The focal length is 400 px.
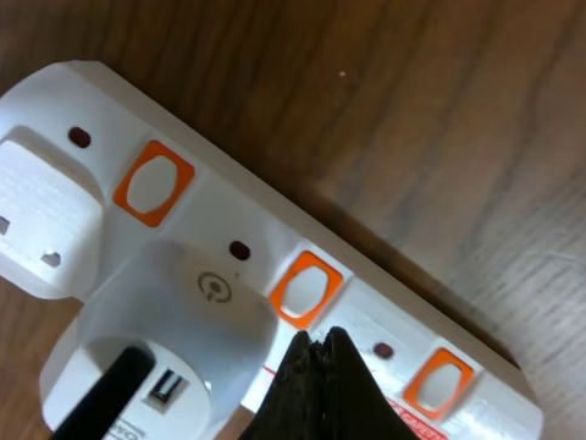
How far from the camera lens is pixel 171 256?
99 millimetres

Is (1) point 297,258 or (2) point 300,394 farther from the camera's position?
(1) point 297,258

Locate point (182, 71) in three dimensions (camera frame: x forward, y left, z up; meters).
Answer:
(0.122, 0.034, 0.046)

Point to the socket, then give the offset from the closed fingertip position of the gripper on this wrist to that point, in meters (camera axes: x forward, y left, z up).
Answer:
(226, 245), offset (0.023, 0.023, 0.027)

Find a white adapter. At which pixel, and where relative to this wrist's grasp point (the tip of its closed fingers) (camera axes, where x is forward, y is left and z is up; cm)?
(153, 342), offset (-0.5, 3.5, 0.7)

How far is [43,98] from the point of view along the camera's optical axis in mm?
111

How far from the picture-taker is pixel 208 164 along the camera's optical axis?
0.117 m

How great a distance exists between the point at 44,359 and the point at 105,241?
10.7 centimetres

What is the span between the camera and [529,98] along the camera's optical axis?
107 mm

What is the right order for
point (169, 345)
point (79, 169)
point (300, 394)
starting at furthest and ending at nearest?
1. point (79, 169)
2. point (169, 345)
3. point (300, 394)

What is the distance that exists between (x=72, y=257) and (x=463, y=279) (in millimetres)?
126

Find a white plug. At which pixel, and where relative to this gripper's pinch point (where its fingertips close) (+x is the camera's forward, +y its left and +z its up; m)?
(25, 214), offset (0.024, 0.082, 0.036)

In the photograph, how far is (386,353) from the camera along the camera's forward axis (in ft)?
0.399

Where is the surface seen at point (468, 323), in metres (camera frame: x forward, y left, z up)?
(0.139, -0.063, -0.037)

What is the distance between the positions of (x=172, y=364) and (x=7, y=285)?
12.3cm

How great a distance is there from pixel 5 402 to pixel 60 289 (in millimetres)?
129

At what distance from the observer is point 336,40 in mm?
111

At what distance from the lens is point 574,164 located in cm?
11.1

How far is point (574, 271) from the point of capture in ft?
0.408
